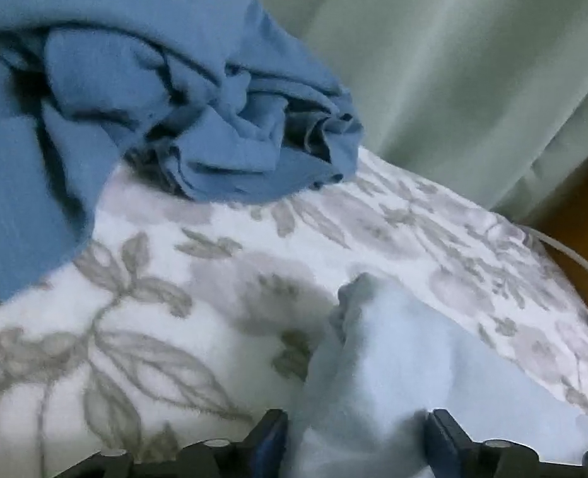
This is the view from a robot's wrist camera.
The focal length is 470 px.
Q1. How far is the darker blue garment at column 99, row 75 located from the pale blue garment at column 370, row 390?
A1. 8 in

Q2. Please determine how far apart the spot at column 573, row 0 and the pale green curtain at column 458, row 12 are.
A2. 5 in

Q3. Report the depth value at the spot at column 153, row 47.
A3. 9 in

